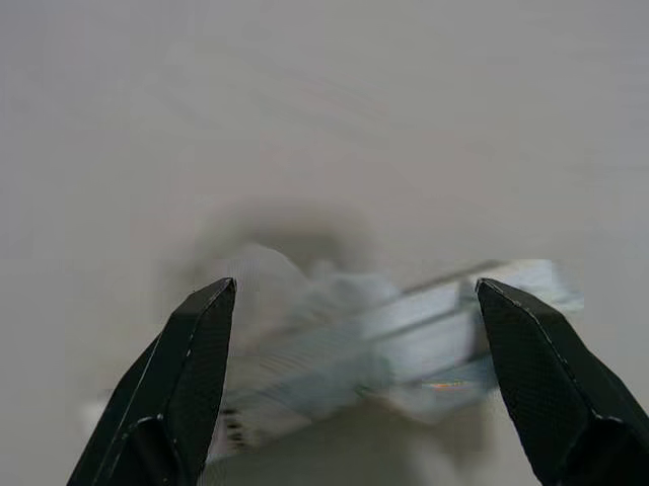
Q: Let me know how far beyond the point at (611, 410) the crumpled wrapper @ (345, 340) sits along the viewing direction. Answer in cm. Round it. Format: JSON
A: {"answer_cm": 4}
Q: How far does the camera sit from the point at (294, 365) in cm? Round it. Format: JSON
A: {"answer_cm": 10}
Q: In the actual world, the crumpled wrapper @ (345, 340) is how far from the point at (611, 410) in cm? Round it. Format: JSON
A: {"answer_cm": 6}
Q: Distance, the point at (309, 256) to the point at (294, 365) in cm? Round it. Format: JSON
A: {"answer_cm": 3}
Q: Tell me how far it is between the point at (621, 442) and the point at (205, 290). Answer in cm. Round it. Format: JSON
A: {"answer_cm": 8}
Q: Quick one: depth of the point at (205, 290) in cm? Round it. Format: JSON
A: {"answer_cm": 9}
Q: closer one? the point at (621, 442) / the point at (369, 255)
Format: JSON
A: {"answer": "point at (621, 442)"}
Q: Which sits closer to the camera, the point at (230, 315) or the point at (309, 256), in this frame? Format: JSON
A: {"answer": "point at (230, 315)"}
